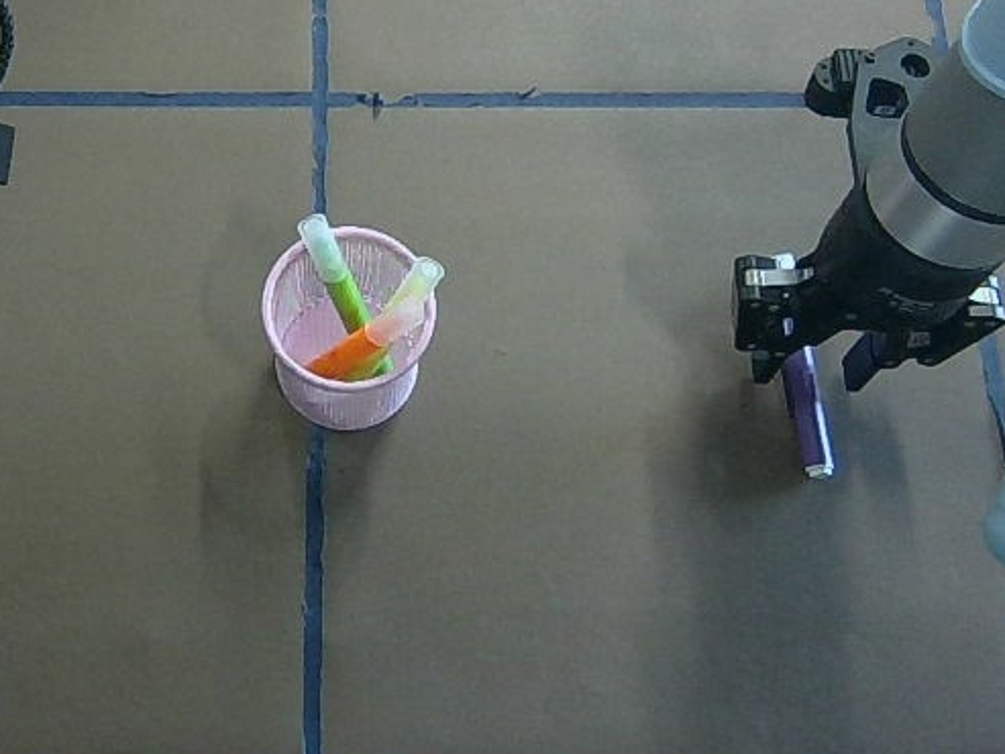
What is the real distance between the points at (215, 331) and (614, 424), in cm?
24.0
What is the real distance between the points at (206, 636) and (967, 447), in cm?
44.7
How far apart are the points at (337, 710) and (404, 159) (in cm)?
33.1
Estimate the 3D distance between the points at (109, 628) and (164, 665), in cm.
3.7
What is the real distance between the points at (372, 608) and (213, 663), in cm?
9.2
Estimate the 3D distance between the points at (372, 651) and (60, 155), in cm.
35.6
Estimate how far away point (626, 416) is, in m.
0.827
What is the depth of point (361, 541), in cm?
79.6
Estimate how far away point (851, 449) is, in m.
0.823
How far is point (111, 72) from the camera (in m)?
0.902
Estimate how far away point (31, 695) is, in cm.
76.7
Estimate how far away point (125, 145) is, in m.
0.885
